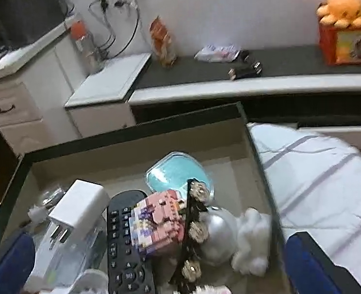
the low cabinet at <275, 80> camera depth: 1.04 meters.
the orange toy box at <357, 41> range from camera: 0.94 meters.
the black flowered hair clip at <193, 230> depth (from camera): 0.23 meters.
